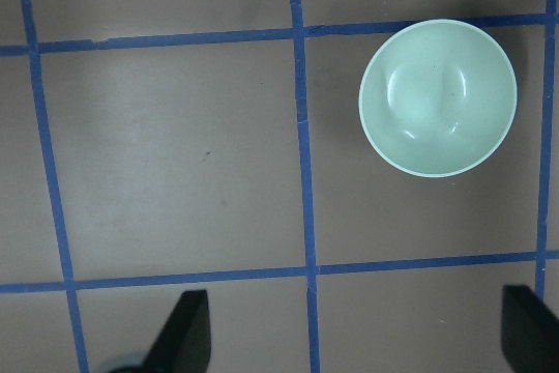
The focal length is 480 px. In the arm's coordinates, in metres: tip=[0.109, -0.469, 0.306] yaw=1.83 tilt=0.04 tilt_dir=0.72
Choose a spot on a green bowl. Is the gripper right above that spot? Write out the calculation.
Green bowl: at (437, 96)
Going straight down, the gripper lands at: (325, 143)
Offset right in the picture ≈ 0.109 m
Offset up in the picture ≈ 0.044 m
Picture right, in the arm's axes = (cos(yaw), sin(yaw)) = (cos(1.83), sin(1.83)) = (-0.256, 0.967)
Picture up, in the arm's axes = (-sin(yaw), cos(yaw)) = (-0.967, -0.256)
Move = offset right × picture right + offset up × picture up = 0.109 × (-0.256, 0.967) + 0.044 × (-0.967, -0.256) = (-0.070, 0.094) m
Target = tip + move = (0.109, -0.469) + (-0.070, 0.094) = (0.039, -0.375) m
Length of the move = √((-0.070)² + 0.094²) = 0.117 m
Lined up (within 0.02 m)? 0.117 ≥ 0.02, so no
